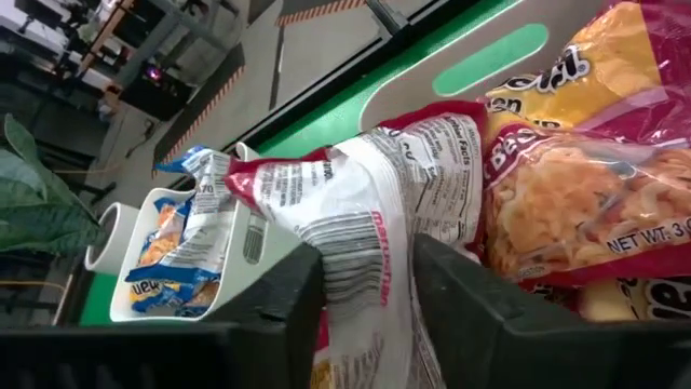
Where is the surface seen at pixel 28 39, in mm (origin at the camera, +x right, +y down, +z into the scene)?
(-2948, -1431, 3247)

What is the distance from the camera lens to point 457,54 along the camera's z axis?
0.171m

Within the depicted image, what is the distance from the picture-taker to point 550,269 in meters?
0.111

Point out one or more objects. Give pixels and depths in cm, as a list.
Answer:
- red-and-silver packet [362,216]: 9.8 cm
- dark red packet [605,205]: 9.8 cm

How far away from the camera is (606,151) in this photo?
10.2cm

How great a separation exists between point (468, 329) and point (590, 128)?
90mm

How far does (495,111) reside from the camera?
145mm

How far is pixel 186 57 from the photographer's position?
3447 mm

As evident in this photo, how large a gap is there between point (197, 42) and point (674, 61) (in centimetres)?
390.1

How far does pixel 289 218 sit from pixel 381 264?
0.096 ft

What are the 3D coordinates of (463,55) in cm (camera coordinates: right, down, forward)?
(6.0, -6.7, 17.2)

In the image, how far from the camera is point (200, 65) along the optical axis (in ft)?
10.397

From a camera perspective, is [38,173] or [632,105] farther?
[38,173]

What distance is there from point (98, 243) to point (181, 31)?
329.7cm

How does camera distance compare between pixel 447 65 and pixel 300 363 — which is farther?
pixel 447 65

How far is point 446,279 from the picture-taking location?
0.262 feet

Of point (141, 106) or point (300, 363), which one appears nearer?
point (300, 363)

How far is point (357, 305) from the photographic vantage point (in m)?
0.099
